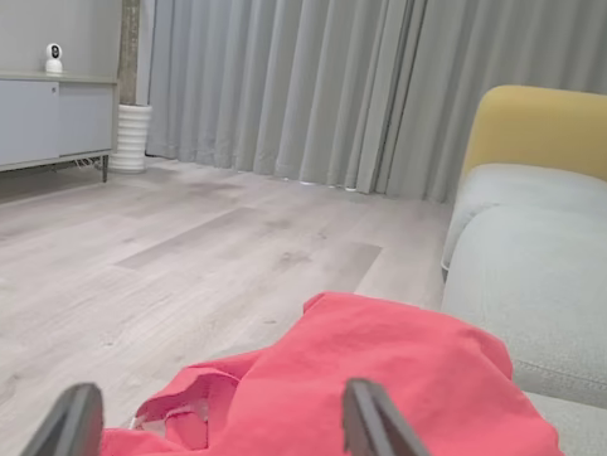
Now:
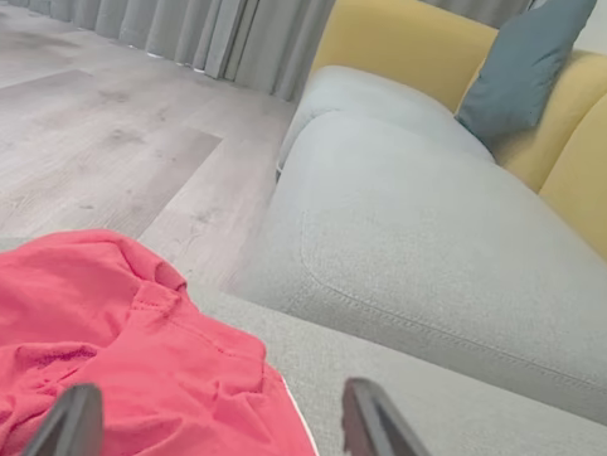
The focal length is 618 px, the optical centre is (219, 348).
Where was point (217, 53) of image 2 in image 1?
[366, 171]
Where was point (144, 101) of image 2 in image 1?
[306, 224]
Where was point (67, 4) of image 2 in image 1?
[227, 153]
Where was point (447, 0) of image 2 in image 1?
[595, 84]
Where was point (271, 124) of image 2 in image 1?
[428, 227]
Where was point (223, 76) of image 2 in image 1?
[375, 190]
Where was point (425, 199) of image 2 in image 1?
[602, 275]
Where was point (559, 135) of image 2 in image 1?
out of view
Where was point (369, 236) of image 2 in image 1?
[551, 313]
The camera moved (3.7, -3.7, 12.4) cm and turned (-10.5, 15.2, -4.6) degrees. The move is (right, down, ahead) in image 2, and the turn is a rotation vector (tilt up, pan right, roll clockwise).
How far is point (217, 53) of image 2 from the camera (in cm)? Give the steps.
In image 1: (366, 171)
Lens distortion: small
Without the rotation = (366, 171) rotated by (10.5, -15.2, 4.6) degrees = (222, 54)
Disparity in x = 222 - 217 = 5 px, too small to triangulate
Depth ≈ 344.4 cm
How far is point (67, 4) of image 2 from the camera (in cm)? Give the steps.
In image 1: (227, 153)
Lens distortion: small
Without the rotation = (227, 153) rotated by (10.5, -15.2, 4.6) degrees = (76, 5)
Disparity in x = 76 - 67 = 9 px, too small to triangulate
Depth ≈ 349.6 cm
